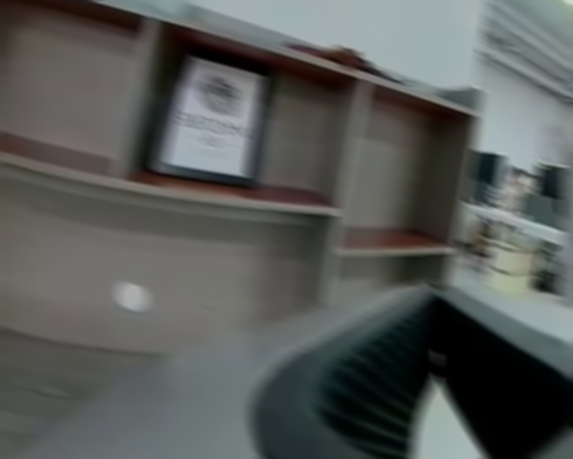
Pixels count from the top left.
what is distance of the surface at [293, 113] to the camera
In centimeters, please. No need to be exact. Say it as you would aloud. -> Fifty-eight centimetres.
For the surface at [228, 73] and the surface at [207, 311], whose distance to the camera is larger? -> The surface at [207, 311].
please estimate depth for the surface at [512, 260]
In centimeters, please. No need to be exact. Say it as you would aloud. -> Two hundred fifty-eight centimetres.
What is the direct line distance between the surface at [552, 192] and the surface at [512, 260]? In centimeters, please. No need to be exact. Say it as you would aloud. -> Seventy-nine centimetres.
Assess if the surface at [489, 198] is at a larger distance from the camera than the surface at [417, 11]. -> Yes.
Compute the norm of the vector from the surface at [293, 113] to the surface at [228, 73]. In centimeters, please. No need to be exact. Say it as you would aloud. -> Fourteen centimetres.
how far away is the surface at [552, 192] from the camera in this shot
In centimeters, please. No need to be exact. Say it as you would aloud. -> Two hundred nine centimetres.
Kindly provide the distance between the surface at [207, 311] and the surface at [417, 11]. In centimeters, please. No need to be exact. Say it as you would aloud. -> Seventy-four centimetres.
